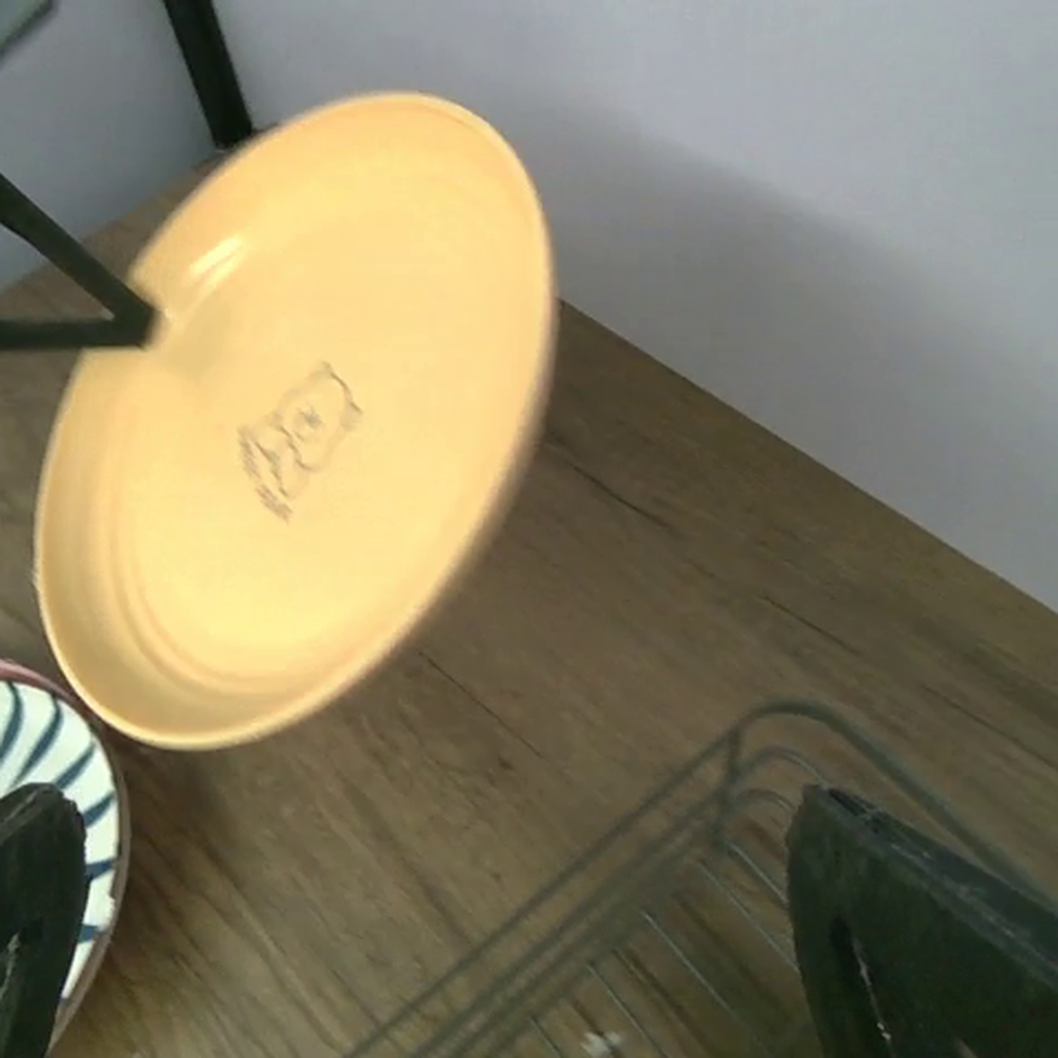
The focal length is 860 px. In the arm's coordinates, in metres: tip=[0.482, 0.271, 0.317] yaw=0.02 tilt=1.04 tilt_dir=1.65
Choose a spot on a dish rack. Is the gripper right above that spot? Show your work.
Dish rack: at (651, 948)
Spot straight below the gripper: (510, 1037)
Gap right in the picture ≈ 0.059 m
Gap up in the picture ≈ 0.032 m
Picture right, in the arm's axes = (cos(yaw), sin(yaw)) = (cos(0.02), sin(0.02)) = (1.000, 0.020)
Picture up, in the arm's axes = (-sin(yaw), cos(yaw)) = (-0.020, 1.000)
Move = gap right × picture right + gap up × picture up = 0.059 × (1.000, 0.020) + 0.032 × (-0.020, 1.000) = (0.058, 0.033) m
Goal = tip + move = (0.482, 0.271) + (0.058, 0.033) = (0.540, 0.304) m
Length of the move = √(0.058² + 0.033²) = 0.067 m
Lined up (within 0.02 m)? 0.067 ≥ 0.02, so no
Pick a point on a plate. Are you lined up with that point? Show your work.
Plate: at (274, 483)
Spot straight below the gripper: (510, 1037)
Gap right in the picture ≈ -0.059 m
Gap up in the picture ≈ 0.132 m
Picture right, in the arm's axes = (cos(yaw), sin(yaw)) = (cos(0.02), sin(0.02)) = (1.000, 0.020)
Picture up, in the arm's axes = (-sin(yaw), cos(yaw)) = (-0.020, 1.000)
Move = gap right × picture right + gap up × picture up = -0.059 × (1.000, 0.020) + 0.132 × (-0.020, 1.000) = (-0.062, 0.131) m
Goal = tip + move = (0.482, 0.271) + (-0.062, 0.131) = (0.420, 0.402) m
Length of the move = √((-0.062)² + 0.131²) = 0.145 m
Lined up (within 0.02 m)? 0.145 ≥ 0.02, so no
